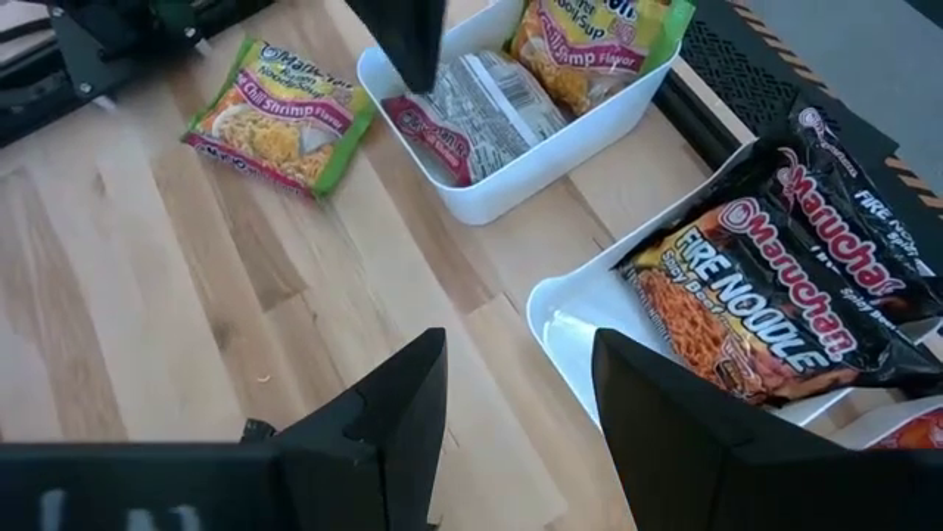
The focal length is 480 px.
> The black Fire Noodle packet seen at (781, 288) sideways from the fingers: how far, in millimetres? Roughly is fine. Use a full sentence.
The lateral offset of the black Fire Noodle packet seen at (781, 288) from the gripper fingertips is 152 mm to the right.
> find the forward offset of the black Fire Noodle packet seen at (781, 288) from the fingertips along the tool axis
Answer in millimetres. Roughly is fine. Use a full sentence.
The forward offset of the black Fire Noodle packet seen at (781, 288) from the gripper's fingertips along the tool axis is 142 mm.
